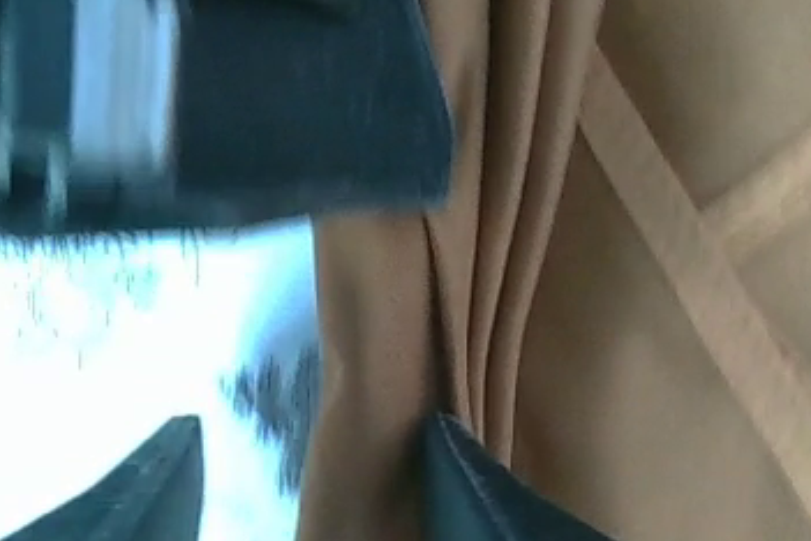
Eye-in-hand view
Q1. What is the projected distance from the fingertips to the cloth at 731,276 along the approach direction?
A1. 14 millimetres along the approach axis.

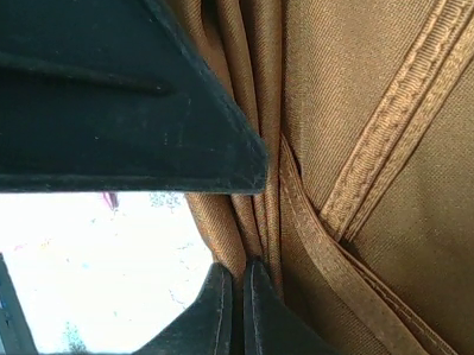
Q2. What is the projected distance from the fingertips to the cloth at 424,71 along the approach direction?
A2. 9 millimetres along the approach axis.

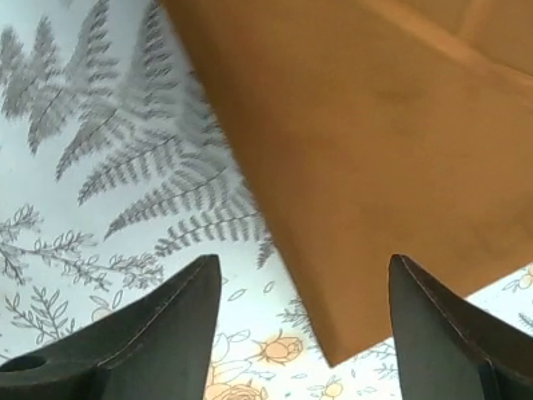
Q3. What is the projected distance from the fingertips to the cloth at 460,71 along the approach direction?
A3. 101 millimetres along the approach axis.

